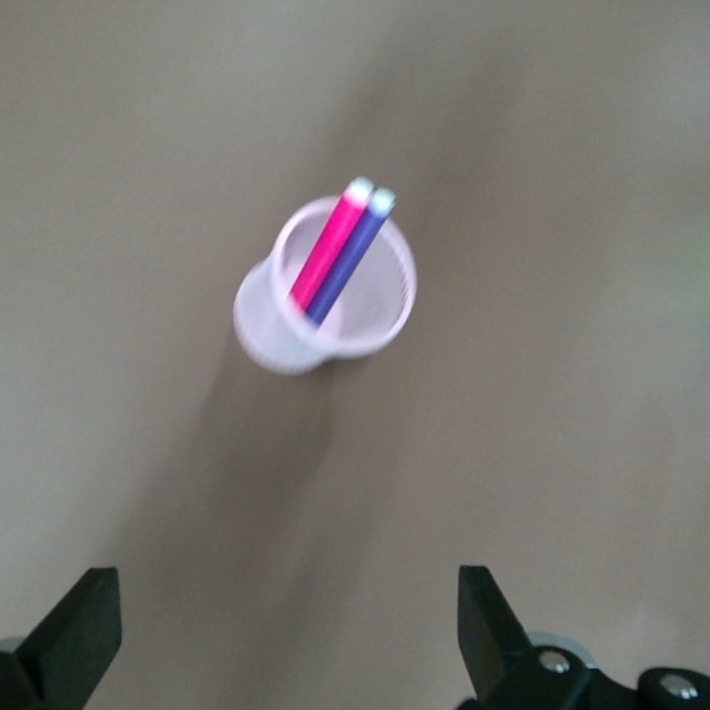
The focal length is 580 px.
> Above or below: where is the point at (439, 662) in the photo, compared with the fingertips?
Below.
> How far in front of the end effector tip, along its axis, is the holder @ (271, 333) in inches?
Approximately 7.9in.
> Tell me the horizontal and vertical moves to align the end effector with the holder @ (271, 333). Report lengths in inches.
Left by 1.0in, then up by 2.4in.
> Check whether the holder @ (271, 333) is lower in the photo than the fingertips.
No.
